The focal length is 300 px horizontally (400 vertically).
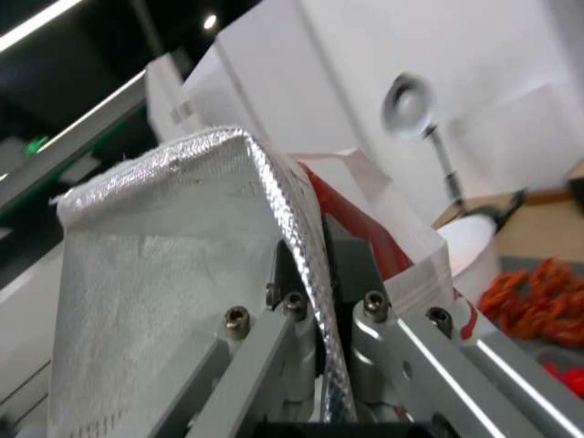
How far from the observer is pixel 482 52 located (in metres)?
0.788

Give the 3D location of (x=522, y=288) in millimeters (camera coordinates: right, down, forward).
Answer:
(463, 99, 590)

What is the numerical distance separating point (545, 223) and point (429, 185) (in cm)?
54.6

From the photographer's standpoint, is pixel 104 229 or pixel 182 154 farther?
pixel 104 229

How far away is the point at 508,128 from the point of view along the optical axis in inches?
32.49

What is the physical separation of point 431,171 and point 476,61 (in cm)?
42.8

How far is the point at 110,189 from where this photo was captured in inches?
5.90

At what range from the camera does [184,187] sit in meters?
0.141

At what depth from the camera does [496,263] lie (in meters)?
0.614

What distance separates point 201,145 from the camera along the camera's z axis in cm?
12.9

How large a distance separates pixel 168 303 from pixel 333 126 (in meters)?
1.346

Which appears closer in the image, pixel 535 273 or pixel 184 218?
pixel 184 218

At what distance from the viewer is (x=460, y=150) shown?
1021 millimetres

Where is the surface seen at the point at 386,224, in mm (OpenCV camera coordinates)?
(55, 1, 174)

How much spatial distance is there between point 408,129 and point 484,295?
32.6cm

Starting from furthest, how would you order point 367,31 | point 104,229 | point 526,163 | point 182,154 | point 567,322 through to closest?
point 367,31, point 526,163, point 567,322, point 104,229, point 182,154

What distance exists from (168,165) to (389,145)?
1351 millimetres

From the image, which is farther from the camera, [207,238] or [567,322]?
[567,322]

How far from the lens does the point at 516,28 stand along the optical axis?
0.693m

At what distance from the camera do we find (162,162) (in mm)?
136

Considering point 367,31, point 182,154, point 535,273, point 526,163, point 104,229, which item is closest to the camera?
point 182,154

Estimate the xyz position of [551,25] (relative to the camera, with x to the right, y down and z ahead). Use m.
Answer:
(0.562, -0.324, 0.635)

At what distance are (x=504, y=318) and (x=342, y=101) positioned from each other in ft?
3.449
